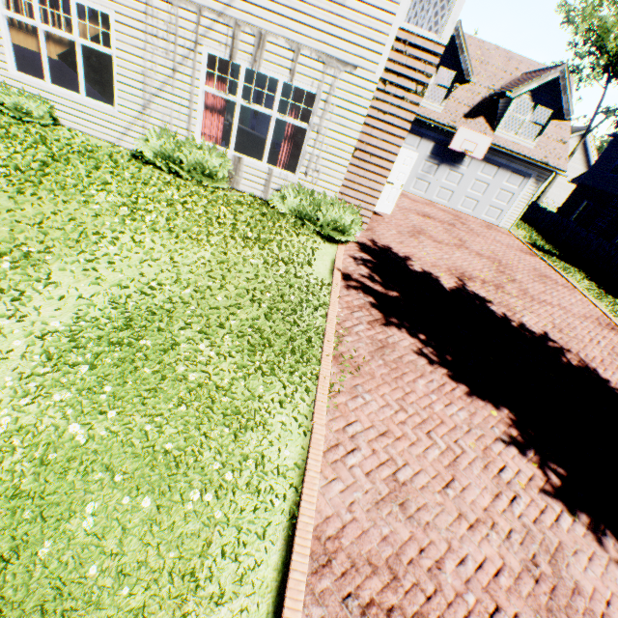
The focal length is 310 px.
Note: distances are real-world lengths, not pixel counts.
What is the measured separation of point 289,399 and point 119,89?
8.87 meters

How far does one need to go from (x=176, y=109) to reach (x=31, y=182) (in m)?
3.76

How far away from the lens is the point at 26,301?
451cm

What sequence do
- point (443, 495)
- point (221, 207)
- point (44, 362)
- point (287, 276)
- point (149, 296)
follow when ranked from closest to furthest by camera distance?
point (44, 362) < point (443, 495) < point (149, 296) < point (287, 276) < point (221, 207)

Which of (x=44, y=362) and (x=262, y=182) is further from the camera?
(x=262, y=182)

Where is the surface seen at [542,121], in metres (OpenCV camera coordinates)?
(11.69, -9.42, 15.49)

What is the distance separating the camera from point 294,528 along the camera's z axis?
11.4ft

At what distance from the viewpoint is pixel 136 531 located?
10.0ft

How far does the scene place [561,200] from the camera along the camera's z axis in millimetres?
47969

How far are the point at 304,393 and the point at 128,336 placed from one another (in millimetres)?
2743

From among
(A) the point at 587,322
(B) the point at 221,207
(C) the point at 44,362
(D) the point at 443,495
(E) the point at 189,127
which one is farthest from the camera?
(A) the point at 587,322

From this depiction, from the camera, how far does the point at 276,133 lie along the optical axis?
16.8 m

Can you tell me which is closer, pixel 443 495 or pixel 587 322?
pixel 443 495

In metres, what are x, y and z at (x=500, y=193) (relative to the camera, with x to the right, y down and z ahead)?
(10.38, -6.25, 16.73)

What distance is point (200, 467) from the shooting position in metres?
3.61

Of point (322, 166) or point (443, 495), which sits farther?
point (322, 166)

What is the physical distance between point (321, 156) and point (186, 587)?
8.40 m

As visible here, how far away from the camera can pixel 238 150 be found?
11734 millimetres

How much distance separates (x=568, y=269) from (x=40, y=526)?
61.8 ft

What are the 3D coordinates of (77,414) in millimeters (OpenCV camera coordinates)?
(-2688, 1229, 3592)

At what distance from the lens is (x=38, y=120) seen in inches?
313

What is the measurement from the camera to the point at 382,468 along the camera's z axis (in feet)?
14.0

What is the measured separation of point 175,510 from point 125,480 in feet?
2.05
